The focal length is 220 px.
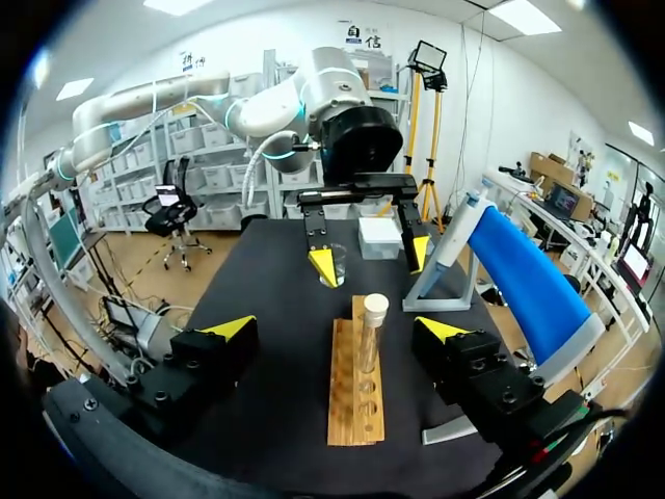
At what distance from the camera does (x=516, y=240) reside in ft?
0.640

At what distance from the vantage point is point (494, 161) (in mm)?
2130

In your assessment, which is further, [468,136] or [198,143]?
[468,136]

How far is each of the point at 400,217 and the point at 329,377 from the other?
276 mm

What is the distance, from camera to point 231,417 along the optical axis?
231 millimetres

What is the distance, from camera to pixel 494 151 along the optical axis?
6.767 feet

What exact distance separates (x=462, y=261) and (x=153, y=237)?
11.950ft

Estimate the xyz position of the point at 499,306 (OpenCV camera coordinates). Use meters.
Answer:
(1.307, 0.512, 1.355)

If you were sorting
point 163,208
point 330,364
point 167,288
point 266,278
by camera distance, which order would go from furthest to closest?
point 163,208
point 167,288
point 266,278
point 330,364

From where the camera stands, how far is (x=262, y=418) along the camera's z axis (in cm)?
24.1

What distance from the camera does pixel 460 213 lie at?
0.902 feet

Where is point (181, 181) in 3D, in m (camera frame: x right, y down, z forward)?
(-1.323, -0.519, 1.472)

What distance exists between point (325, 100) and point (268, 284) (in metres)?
0.422

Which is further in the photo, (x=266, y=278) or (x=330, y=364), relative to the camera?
(x=266, y=278)

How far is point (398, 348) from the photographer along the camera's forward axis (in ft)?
1.182

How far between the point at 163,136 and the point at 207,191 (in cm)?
97.1

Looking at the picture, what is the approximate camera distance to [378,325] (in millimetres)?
187
